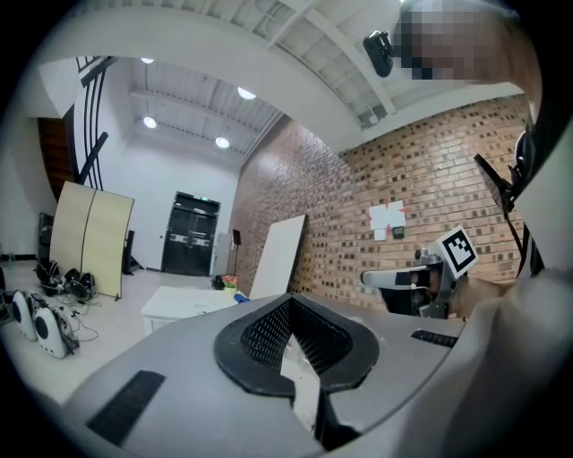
So how far away from us is pixel [209, 245] in this picture? [m]
Answer: 5.31
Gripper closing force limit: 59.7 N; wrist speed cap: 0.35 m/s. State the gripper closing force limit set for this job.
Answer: The gripper closing force limit is 59.7 N.
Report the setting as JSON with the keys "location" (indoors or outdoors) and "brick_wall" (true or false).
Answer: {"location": "indoors", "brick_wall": true}
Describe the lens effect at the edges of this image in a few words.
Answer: Fisheye distortion with dark, vignetted corners.
What's the depth to the table near [180, 302]? [m]
Answer: 0.77
I want the one farther from the camera, pixel [290, 233] or pixel [174, 156].
Answer: pixel [174, 156]
I'd like to know the distance between pixel [200, 224] and the table near [180, 302]. [m]
Answer: 5.36
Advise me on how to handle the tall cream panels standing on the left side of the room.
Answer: Keep them upright and steady them with support on both sides so they don't tip over.
